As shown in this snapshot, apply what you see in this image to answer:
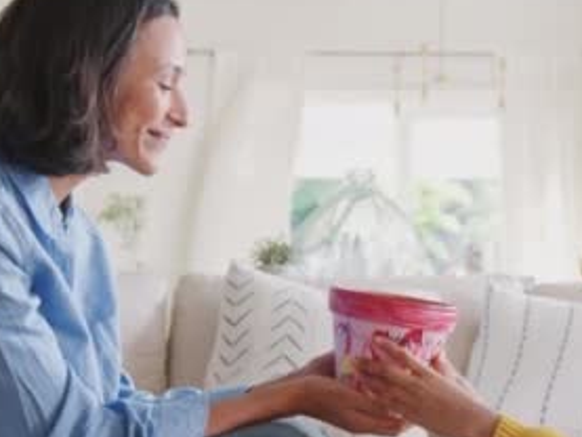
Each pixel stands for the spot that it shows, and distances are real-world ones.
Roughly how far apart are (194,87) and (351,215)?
47.0 inches

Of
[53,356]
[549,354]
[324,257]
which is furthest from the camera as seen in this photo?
[324,257]

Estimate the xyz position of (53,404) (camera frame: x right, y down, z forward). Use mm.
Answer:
(-219, 172, 1082)

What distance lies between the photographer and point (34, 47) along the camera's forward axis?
121 centimetres

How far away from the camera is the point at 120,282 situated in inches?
108

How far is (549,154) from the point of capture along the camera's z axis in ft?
22.9

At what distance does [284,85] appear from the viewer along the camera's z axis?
22.8ft

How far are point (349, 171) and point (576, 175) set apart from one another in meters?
1.36

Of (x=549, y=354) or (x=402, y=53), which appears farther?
(x=402, y=53)

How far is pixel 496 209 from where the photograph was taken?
7.10 m

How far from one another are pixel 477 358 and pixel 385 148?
184 inches

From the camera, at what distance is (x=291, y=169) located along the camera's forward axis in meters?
6.90

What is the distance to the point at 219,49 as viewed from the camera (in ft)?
22.8

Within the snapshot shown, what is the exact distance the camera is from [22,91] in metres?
1.20

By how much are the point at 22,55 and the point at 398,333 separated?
1.57 feet

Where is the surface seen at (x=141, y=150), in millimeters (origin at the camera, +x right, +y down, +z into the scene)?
(-167, -76, 1320)

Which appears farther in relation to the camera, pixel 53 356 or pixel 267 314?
pixel 267 314

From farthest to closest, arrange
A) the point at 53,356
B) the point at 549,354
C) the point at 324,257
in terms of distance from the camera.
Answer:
the point at 324,257 > the point at 549,354 > the point at 53,356

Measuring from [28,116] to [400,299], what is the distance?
421 mm

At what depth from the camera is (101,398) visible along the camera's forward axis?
4.21 ft

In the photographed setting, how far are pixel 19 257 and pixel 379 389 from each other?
0.40 meters

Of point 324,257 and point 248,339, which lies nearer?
point 248,339

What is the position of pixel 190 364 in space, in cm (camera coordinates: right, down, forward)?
(-23, 33, 267)
